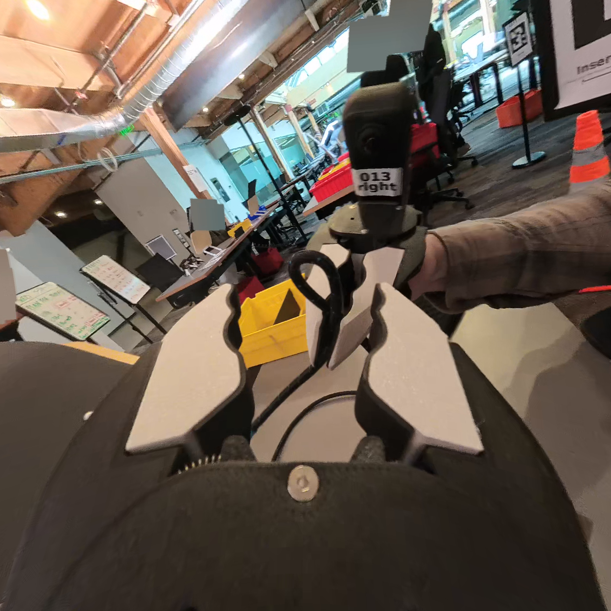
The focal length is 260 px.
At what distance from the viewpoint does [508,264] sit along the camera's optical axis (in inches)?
10.54

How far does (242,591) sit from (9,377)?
1.787ft

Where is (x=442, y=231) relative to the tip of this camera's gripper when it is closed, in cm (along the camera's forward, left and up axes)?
(13.6, -14.9, 7.0)

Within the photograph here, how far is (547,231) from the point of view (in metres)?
0.26

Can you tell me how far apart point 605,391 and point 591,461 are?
3.18 inches

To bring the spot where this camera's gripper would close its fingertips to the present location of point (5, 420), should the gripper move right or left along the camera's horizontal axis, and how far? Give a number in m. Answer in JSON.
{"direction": "left", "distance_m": 0.385}

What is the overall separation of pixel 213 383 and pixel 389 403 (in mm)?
49

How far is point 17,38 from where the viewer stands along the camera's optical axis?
2.63 metres

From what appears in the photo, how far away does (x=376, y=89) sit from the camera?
0.16 meters

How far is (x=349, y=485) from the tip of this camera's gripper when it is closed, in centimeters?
10.4

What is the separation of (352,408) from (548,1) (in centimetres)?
70.7

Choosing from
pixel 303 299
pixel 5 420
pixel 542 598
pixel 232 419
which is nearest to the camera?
pixel 542 598

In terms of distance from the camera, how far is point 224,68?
3529 millimetres

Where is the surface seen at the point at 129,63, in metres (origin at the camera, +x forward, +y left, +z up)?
(3.484, 2.398, 3.289)

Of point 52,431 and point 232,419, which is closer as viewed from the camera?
point 232,419

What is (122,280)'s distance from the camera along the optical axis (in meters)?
1.58

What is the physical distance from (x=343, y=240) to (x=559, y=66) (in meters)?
0.57

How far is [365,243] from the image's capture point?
20.6cm

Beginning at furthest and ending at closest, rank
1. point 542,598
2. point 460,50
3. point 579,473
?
point 460,50 → point 579,473 → point 542,598

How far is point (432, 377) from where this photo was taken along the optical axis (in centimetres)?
7.5

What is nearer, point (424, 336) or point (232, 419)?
point (232, 419)

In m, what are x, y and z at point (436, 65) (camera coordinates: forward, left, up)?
(2.275, -1.162, 2.128)

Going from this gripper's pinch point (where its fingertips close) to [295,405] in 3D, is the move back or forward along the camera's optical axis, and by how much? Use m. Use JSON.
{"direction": "forward", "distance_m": 0.338}

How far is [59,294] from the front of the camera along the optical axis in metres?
1.28

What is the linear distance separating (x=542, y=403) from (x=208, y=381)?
379 millimetres

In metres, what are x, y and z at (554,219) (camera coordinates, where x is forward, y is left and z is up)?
(0.264, -0.256, 0.088)
